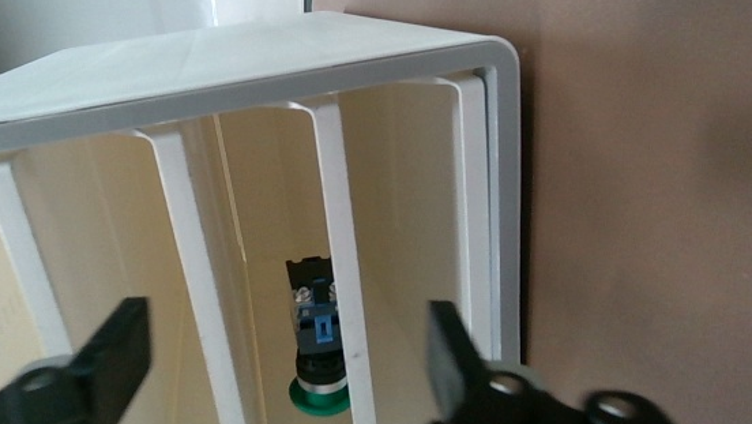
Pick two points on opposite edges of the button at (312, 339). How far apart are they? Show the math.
Real size ~ 8.8 cm
Endpoints: (304, 257), (321, 416)
Size in pixels = sqrt((321 - 304)**2 + (416 - 257)**2) = 160 px
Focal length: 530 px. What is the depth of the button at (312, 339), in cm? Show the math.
Distance = focal length * real size / size in pixels = 530 * 8.8 / 160 = 29.1 cm
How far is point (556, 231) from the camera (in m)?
0.234
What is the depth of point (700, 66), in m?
0.151
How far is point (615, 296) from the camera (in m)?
0.202
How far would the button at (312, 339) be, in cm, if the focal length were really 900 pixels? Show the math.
Distance = focal length * real size / size in pixels = 900 * 8.8 / 160 = 49.5 cm
